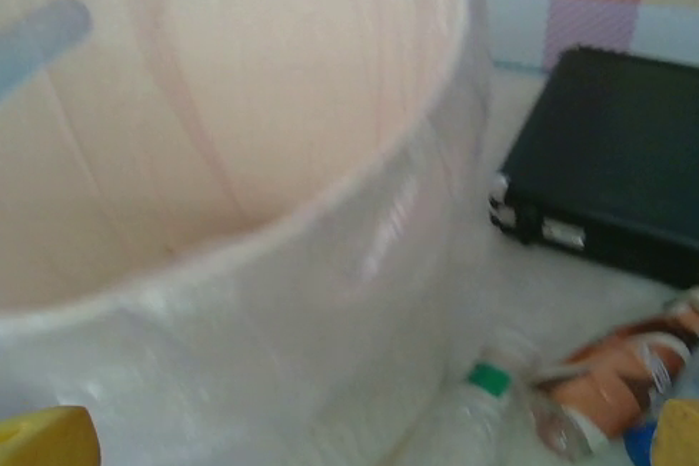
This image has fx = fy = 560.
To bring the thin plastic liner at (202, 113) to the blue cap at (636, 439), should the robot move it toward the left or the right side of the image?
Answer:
right
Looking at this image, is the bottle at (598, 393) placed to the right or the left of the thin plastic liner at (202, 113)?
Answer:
right
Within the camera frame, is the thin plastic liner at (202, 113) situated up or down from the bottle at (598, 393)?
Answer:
up
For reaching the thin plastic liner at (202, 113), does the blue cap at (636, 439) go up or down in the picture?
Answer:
up
